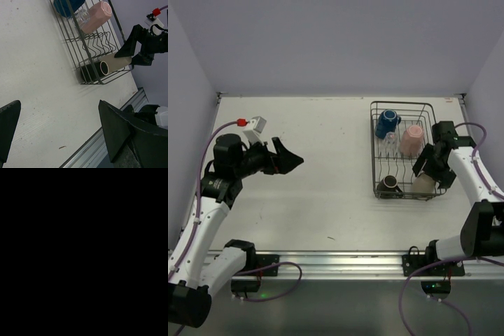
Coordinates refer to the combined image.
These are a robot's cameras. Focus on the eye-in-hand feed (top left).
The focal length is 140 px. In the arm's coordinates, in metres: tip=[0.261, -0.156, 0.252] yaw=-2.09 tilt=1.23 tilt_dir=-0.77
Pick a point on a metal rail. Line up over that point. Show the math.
Metal rail: at (94, 148)
Where the gripper would land: (4, 119)
Error right in the picture ≈ 0.320 m
Error up in the picture ≈ -0.091 m
Picture right, in the arm's axes = (cos(yaw), sin(yaw)) = (cos(-2.09), sin(-2.09)) = (-0.496, -0.868)
Picture up, in the arm's axes = (-sin(yaw), cos(yaw)) = (0.868, -0.496)
Move = error right · picture right + error up · picture up = 0.320 · (-0.496, -0.868) + (-0.091) · (0.868, -0.496) = (-0.238, -0.233) m
Goal = tip + move = (0.261, -0.156) + (-0.238, -0.233) = (0.023, -0.389) m
Distance to move = √((-0.238)² + (-0.233)²) = 0.333 m
Lined up to begin with (within 0.02 m)? 0.333 ≥ 0.02, so no
